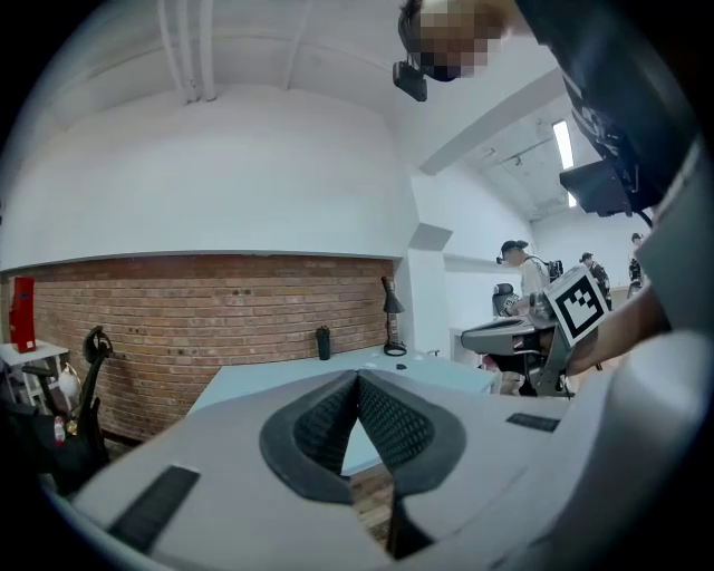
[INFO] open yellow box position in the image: Not found
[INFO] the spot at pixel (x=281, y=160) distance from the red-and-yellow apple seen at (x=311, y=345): Not found
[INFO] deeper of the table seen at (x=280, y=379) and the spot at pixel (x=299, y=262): The spot at pixel (x=299, y=262)
